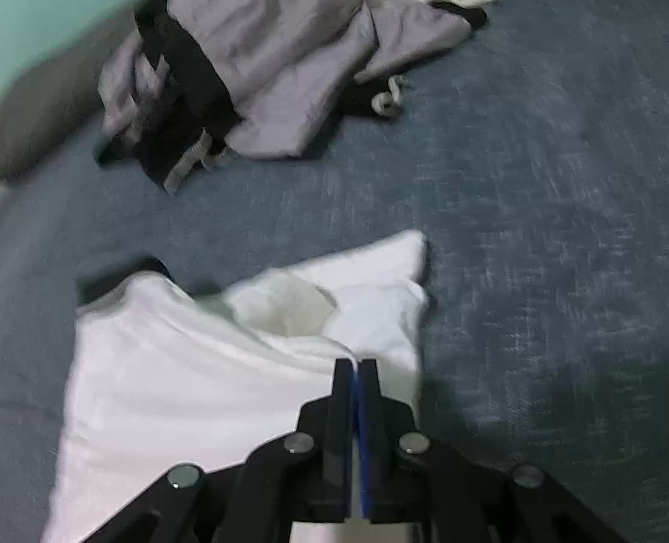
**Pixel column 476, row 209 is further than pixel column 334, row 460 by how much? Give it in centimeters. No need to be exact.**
12 centimetres

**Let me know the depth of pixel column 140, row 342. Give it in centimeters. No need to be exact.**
19 centimetres

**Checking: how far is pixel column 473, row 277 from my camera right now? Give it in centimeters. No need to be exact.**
17 centimetres

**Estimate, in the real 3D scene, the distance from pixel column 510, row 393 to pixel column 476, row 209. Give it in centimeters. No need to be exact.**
10 centimetres

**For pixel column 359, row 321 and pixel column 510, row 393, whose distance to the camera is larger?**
Pixel column 359, row 321

